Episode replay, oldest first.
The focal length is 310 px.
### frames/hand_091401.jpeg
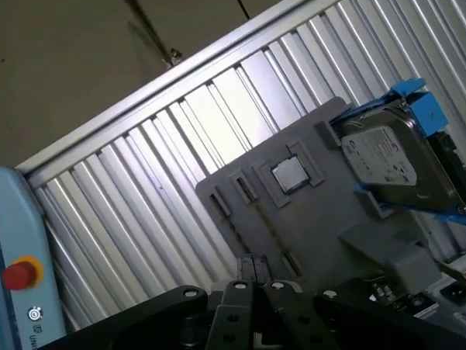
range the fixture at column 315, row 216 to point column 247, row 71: 19.1 cm
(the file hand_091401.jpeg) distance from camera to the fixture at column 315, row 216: 36.7 cm
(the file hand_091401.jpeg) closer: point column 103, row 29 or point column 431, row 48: point column 431, row 48
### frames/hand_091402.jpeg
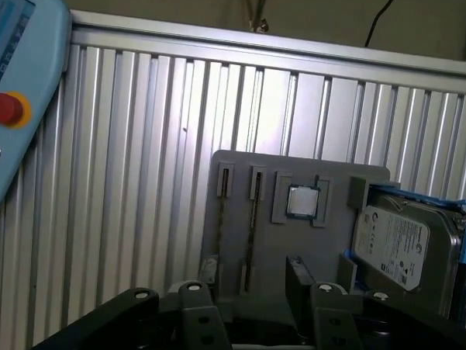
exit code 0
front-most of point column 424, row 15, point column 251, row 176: point column 251, row 176
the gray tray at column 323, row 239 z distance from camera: 35.8 cm
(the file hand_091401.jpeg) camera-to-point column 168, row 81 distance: 36.6 cm
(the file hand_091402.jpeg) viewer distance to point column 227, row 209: 35.0 cm
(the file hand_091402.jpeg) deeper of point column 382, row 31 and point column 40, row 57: point column 382, row 31
